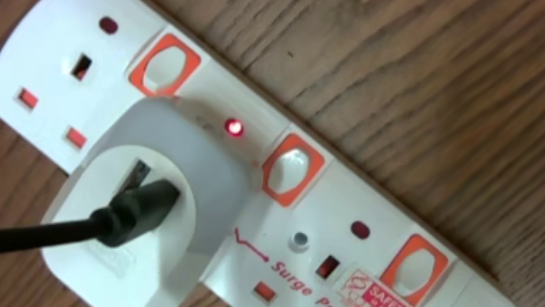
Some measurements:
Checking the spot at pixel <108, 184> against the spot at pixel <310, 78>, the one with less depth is the spot at pixel <108, 184>.
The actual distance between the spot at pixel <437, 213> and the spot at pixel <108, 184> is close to 11 cm.
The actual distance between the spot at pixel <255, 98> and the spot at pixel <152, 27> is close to 4 cm.
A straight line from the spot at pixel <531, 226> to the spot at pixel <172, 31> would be 15 cm long.
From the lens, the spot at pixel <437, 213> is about 17 cm away.
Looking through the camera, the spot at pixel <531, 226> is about 16 cm away.
